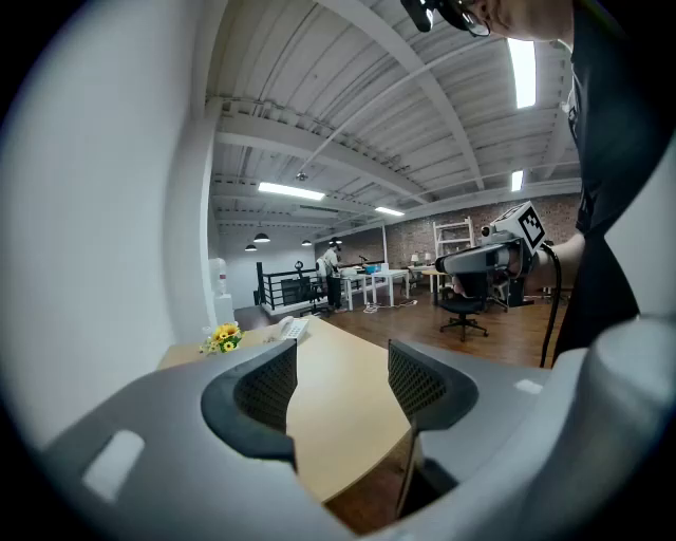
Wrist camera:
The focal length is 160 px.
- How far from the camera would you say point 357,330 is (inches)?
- 99.8 in
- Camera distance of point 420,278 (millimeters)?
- 4852 mm
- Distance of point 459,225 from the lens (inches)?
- 151.1 in
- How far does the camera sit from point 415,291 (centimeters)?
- 470.4 cm
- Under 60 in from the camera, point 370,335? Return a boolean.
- false
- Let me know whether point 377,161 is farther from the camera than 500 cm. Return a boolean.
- false
